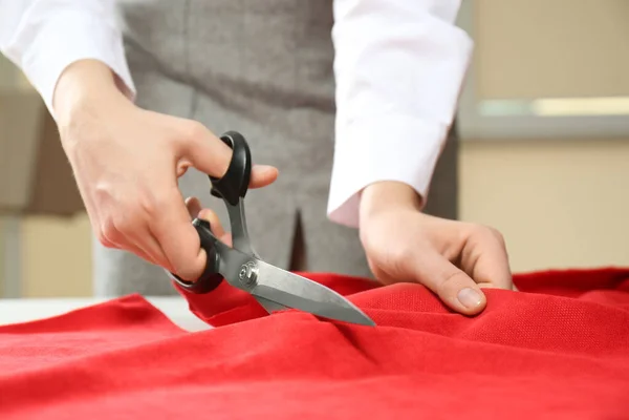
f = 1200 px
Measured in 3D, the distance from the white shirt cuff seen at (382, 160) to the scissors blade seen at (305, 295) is 30 centimeters.
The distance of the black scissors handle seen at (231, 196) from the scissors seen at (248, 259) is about 7 centimeters.
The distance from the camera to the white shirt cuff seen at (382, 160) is 105 centimeters.
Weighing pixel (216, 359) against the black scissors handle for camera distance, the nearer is pixel (216, 359).
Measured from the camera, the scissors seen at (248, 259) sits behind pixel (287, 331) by 16 centimeters.
